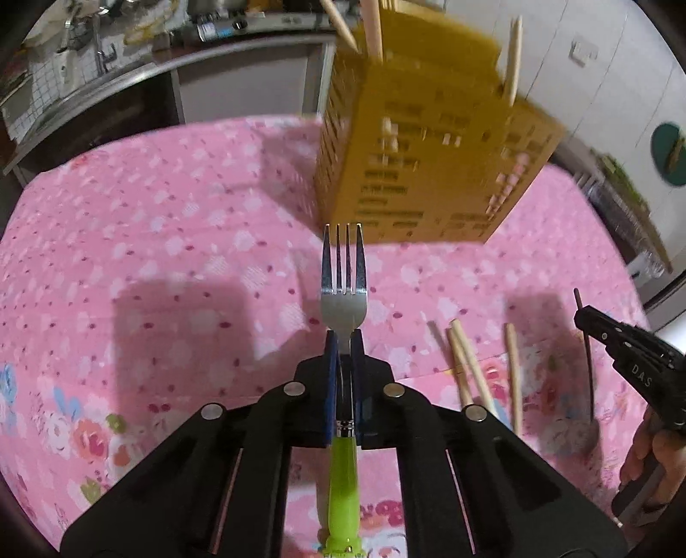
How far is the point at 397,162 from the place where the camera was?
0.13m

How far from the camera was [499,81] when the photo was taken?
14.8cm

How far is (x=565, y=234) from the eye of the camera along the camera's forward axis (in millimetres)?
271

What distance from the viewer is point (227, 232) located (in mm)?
175

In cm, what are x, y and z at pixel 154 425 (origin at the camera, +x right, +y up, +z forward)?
(-10.4, -8.4, 10.0)

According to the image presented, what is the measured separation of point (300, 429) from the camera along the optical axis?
0.06m

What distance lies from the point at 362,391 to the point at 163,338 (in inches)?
4.91

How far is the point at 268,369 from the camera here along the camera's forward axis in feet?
0.44

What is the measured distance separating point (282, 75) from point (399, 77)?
1045 millimetres

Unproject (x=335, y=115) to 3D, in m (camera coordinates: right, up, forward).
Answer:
(-0.005, 0.094, 0.137)

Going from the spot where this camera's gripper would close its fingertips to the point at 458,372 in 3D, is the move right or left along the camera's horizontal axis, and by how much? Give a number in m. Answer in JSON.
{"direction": "right", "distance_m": 0.074}

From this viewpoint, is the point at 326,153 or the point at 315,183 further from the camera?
the point at 315,183

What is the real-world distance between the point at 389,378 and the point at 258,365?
8.2cm

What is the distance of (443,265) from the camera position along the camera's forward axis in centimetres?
19.4

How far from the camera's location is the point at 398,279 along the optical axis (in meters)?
0.18

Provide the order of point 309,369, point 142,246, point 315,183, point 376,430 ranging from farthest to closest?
point 315,183 → point 142,246 → point 309,369 → point 376,430

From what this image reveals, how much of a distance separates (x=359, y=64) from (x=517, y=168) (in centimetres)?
12.7

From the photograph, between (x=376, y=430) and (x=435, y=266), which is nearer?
(x=376, y=430)

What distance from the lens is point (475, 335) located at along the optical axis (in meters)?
0.17

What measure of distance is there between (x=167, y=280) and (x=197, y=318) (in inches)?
1.44

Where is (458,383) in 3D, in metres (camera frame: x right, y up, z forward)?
(0.073, -0.069, 0.147)

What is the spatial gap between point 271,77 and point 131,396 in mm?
1086

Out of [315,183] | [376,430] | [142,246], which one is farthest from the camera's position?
[315,183]

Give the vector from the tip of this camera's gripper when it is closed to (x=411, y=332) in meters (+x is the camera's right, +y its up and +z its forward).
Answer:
(0.044, -0.002, 0.030)

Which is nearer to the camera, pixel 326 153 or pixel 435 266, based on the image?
pixel 326 153

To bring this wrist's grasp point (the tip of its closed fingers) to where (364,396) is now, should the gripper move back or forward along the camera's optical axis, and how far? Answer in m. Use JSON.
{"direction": "back", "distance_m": 0.058}

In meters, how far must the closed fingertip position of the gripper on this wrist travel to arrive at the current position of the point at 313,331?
0.03
